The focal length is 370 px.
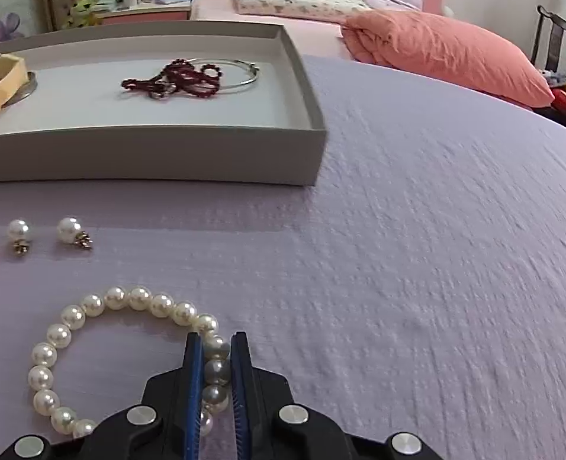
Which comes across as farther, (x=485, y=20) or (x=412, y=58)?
(x=485, y=20)

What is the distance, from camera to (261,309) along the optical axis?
140mm

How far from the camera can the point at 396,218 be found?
7.46 inches

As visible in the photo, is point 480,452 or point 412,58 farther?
point 412,58

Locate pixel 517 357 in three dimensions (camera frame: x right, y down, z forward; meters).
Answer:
(0.115, 0.057, 0.141)

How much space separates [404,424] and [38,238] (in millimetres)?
177

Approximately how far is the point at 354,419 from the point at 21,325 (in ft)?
0.435

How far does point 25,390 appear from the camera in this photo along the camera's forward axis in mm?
97

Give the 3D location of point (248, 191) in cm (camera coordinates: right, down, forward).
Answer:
(-1.7, -2.0, 18.5)

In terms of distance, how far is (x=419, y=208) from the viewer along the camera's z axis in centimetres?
19.9

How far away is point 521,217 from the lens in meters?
0.217

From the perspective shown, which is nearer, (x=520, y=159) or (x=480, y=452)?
(x=480, y=452)

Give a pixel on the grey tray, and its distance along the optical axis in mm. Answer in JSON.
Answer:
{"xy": [94, 159], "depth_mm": 163}

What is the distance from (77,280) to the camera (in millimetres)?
133

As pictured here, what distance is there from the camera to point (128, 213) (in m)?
0.163

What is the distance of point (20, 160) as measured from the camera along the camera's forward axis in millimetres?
154

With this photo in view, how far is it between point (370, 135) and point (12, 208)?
230 millimetres

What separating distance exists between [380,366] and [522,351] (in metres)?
0.083

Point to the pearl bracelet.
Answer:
[123,360]

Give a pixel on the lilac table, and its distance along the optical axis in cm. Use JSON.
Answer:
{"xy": [424, 283], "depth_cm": 16.2}

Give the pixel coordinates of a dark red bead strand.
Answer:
(171, 84)
